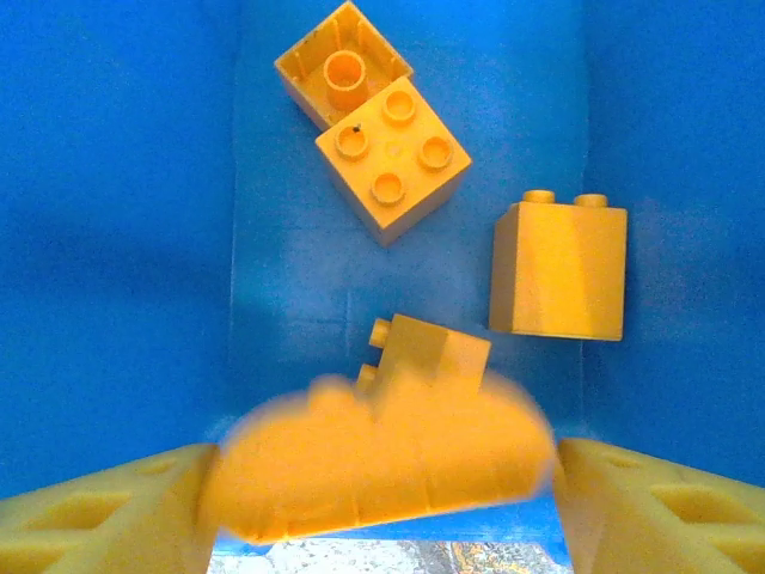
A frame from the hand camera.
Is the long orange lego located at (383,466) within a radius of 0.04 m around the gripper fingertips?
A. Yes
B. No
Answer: A.
